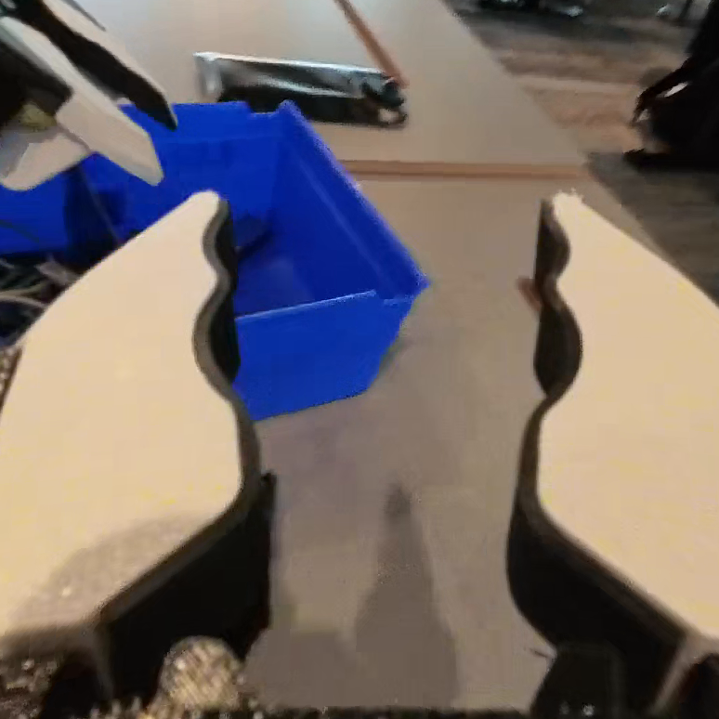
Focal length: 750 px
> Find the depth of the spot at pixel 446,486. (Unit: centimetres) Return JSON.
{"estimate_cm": 45.7}
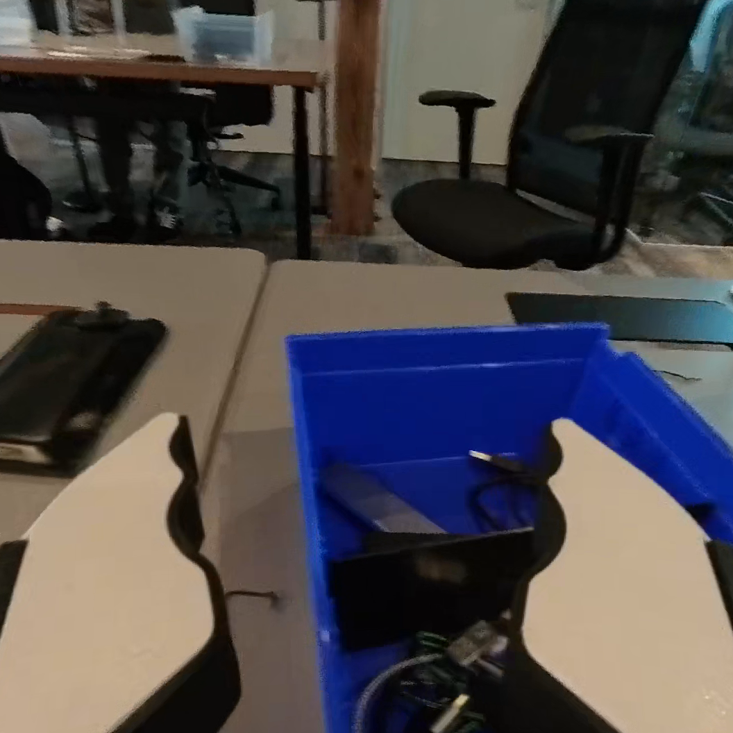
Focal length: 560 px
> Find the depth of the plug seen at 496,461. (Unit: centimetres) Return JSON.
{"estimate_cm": 38.8}
